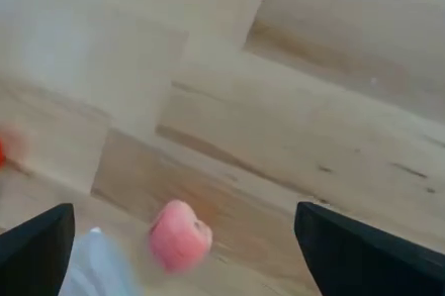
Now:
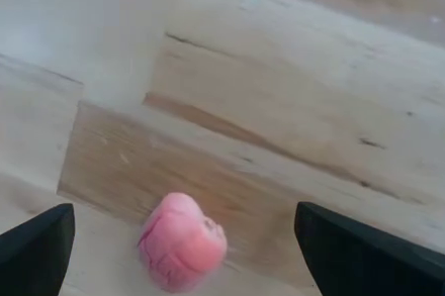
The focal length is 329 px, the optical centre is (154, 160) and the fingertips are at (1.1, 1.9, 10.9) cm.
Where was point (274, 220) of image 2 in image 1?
[252, 224]
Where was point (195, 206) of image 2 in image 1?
[189, 210]
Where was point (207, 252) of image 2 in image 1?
[194, 245]
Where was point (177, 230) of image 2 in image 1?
[173, 228]
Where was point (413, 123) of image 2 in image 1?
[359, 158]
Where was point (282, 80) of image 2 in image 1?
[260, 120]
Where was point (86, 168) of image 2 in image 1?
[112, 178]
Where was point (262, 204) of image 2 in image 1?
[243, 212]
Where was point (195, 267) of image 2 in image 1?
[185, 256]
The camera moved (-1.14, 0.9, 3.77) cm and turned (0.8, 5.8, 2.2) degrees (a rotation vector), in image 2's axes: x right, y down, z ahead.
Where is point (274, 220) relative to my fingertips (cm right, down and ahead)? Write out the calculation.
In image 1: (252, 224)
Lens distortion: small
With the camera's turn undone = (252, 224) rotated by (-0.8, -5.8, -2.2) degrees = (219, 224)
Parallax in x = 219 − 274 = -55 px
Pixels from centre = 219 − 154 = 65 px
Depth = (focal length × move right − pixels from centre × move ahead) / parallax = (329 × (-1.14) − 65 × 3.77) / (-55) = (-375.06 − 245.05) / (-55) = -620.11 / (-55) = 11.3 cm
Right of the camera = (x − centre x) × depth / focal length = (274 − 154) × 11.3 / 329 = 4.1 cm
Down from the camera = (y − centre y) × depth / focal length = (220 − 160) × 11.3 / 329 = 2.1 cm
From the fingertips = (right, down, depth) − fingertips = (4.1, 2.1, 11.3) − (1.1, 1.9, 10.9) = (3.0, 0.2, 0.4) cm
Would the fingertips close on that exact spot? maybe
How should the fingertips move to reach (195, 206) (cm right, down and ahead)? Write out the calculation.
In image 1: (189, 210)
Lens distortion: small
With the camera's turn undone = (189, 210) rotated by (-0.8, -5.8, -2.2) degrees = (158, 214)
Parallax in x = 158 − 195 = -37 px
Pixels from centre = 158 − 154 = 4 px
Depth = (focal length × move right − pixels from centre × move ahead) / parallax = (329 × (-1.14) − 4 × 3.77) / (-37) = (-375.06 − 15.08) / (-37) = -390.14 / (-37) = 10.5 cm
Right of the camera = (x − centre x) × depth / focal length = (195 − 154) × 10.5 / 329 = 1.3 cm
Down from the camera = (y − centre y) × depth / focal length = (206 − 160) × 10.5 / 329 = 1.5 cm
From the fingertips = (right, down, depth) − fingertips = (1.3, 1.5, 10.5) − (1.1, 1.9, 10.9) = (0.2, -0.4, -0.4) cm
Would the fingertips close on that exact spot? yes
